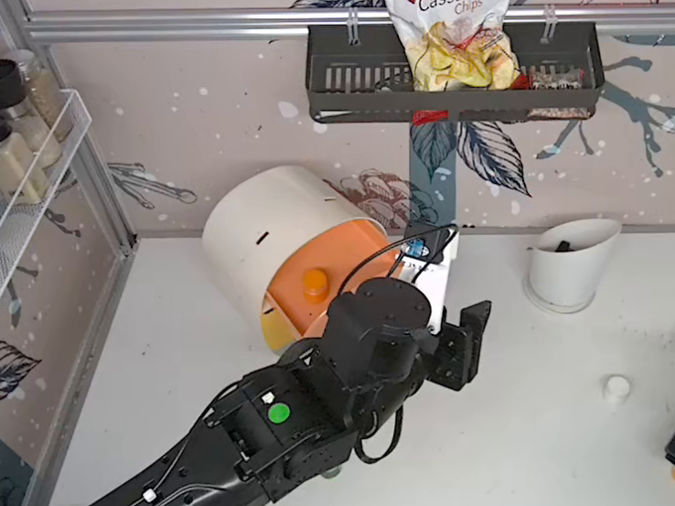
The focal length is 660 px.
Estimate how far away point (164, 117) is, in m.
1.091
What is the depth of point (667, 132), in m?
1.150
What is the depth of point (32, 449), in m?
0.988
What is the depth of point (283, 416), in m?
0.461
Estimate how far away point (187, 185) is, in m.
1.191
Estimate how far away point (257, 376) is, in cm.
49.7
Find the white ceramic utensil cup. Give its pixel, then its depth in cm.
(564, 263), 106.2 cm
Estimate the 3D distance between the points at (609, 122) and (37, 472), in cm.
105.7
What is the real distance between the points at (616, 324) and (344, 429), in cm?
73.4
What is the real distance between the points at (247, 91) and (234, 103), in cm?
3.5
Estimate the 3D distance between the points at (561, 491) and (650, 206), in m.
0.590
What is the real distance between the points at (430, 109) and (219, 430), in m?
0.576
